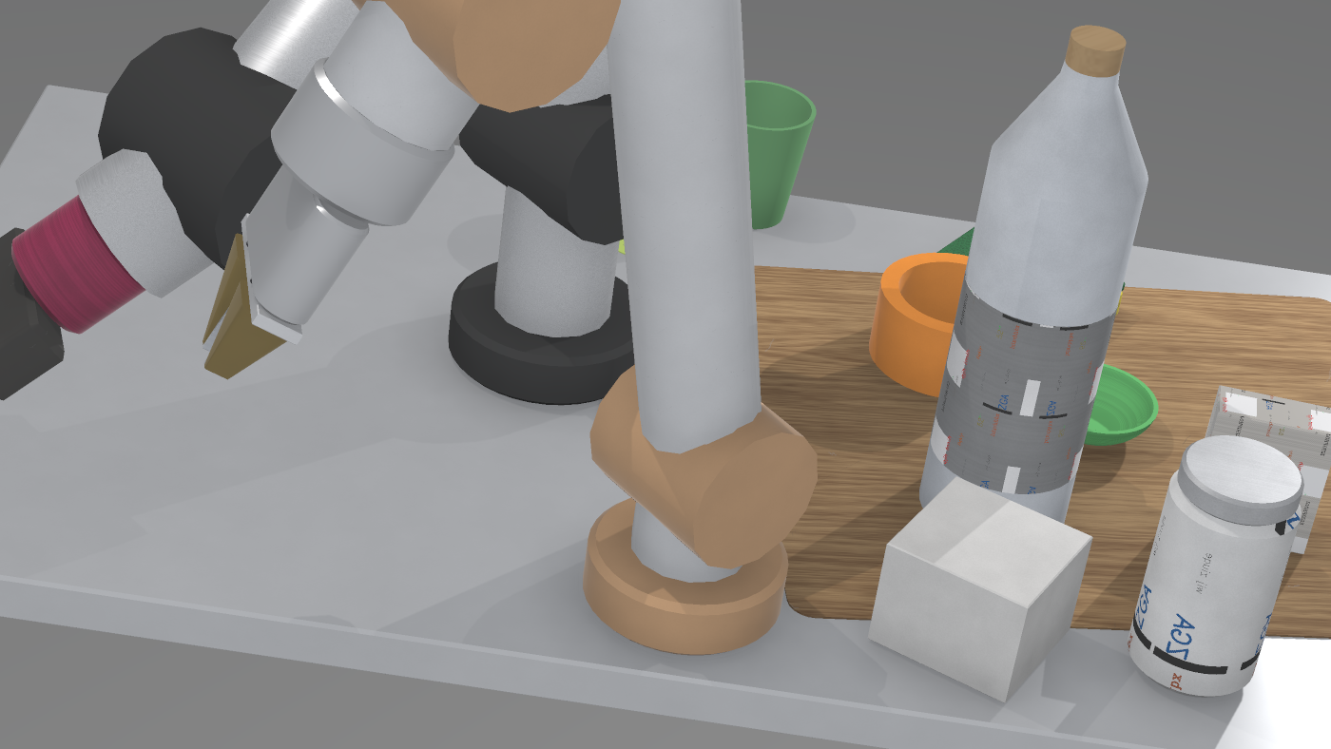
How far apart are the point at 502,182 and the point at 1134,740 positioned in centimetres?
50.0

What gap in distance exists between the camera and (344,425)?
1.690m

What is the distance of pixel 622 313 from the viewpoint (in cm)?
176.5

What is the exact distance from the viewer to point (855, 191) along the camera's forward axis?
12.942ft

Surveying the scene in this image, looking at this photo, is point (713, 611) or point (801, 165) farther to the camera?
point (801, 165)

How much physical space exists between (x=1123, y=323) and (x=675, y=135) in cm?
61.9

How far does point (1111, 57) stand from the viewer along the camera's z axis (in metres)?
1.522

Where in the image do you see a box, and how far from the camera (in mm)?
[979,588], 1520 mm

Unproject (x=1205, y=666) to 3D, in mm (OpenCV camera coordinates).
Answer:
(293, 159, 1551)

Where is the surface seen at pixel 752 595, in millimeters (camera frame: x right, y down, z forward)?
(47, 119, 1543)

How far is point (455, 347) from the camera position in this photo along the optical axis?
1750mm

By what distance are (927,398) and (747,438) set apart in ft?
1.074

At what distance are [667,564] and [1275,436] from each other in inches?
14.84

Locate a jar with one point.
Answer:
[1216, 566]

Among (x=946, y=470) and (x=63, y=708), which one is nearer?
(x=946, y=470)

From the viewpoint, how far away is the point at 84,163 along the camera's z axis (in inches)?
75.06

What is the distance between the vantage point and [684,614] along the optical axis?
1528 millimetres

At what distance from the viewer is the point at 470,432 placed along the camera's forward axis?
1.699 meters

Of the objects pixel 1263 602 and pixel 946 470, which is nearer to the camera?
pixel 1263 602
